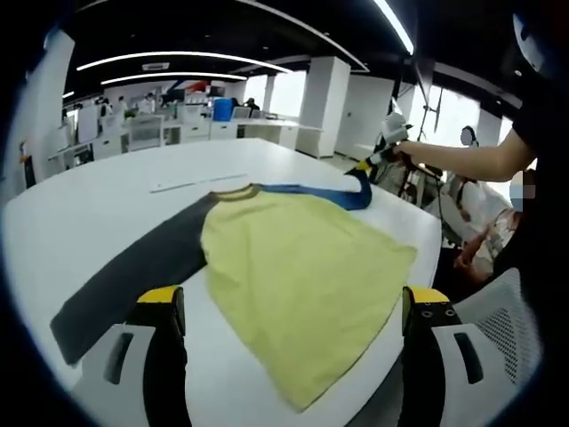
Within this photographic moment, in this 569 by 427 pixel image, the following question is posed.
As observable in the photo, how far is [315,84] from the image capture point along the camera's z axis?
3918mm

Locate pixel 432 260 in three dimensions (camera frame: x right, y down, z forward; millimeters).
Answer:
(319, 116, 333)

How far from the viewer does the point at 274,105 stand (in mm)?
5574

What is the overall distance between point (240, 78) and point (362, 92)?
14.680ft

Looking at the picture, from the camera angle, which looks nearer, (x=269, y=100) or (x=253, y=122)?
(x=253, y=122)

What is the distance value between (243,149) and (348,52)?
4131 millimetres

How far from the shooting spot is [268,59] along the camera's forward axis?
436.1 centimetres

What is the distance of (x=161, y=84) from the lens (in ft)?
13.39

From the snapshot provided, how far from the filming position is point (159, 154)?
67.5cm

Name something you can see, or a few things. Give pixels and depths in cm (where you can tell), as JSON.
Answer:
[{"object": "thin strip", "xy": [196, 181], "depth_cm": 47.5}, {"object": "shirt", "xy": [298, 284], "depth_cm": 24.6}, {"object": "grey sleeve", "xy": [133, 271]}]

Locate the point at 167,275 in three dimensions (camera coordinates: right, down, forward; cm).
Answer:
(-17.3, 9.1, 20.7)

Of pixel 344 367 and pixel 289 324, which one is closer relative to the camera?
pixel 344 367

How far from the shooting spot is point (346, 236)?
0.37 meters

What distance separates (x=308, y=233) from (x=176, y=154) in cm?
70.0

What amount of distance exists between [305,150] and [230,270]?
4.48 metres

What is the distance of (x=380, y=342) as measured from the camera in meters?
0.17

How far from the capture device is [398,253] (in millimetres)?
339

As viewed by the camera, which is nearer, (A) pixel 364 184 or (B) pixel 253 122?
(A) pixel 364 184
